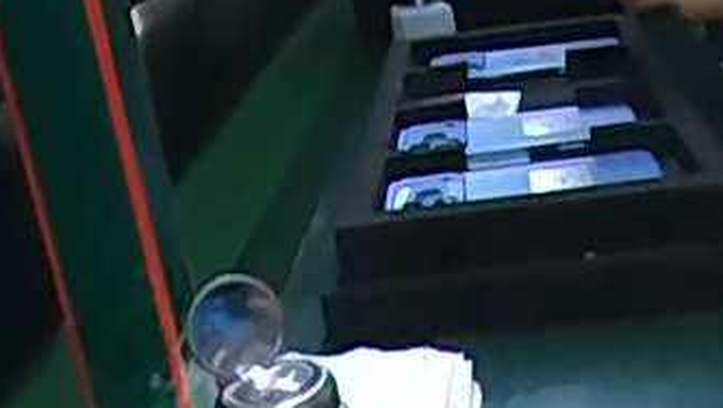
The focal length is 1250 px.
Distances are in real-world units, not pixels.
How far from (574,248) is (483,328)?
0.069 metres

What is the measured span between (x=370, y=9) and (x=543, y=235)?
71.4 centimetres

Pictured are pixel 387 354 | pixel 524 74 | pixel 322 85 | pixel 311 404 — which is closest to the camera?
pixel 311 404

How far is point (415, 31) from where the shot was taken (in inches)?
43.29

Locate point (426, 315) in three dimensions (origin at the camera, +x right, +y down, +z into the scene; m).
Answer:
(0.036, 0.061, 0.683)

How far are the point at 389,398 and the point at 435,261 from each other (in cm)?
10.2

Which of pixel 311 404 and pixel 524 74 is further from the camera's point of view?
pixel 524 74

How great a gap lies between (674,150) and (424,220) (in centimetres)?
16.8

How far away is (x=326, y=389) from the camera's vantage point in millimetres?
417

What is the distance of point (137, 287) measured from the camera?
0.533 meters

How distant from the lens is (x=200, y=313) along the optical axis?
408 millimetres

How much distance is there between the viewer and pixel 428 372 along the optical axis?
1.939ft

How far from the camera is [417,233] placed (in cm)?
65.8

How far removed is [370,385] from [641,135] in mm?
258

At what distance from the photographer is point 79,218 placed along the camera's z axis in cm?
52.6

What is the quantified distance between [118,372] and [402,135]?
34.8cm

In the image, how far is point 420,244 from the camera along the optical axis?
2.165 ft

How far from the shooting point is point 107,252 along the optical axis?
1.736ft

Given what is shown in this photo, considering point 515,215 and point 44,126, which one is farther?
point 515,215

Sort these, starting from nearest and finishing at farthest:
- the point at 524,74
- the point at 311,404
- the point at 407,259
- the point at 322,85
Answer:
the point at 311,404, the point at 407,259, the point at 524,74, the point at 322,85

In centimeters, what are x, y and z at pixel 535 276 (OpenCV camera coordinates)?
(9.2, 3.9, 65.8)

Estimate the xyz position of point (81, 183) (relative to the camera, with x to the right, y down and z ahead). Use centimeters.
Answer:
(-11.1, -0.8, 52.0)

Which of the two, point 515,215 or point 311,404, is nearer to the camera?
point 311,404
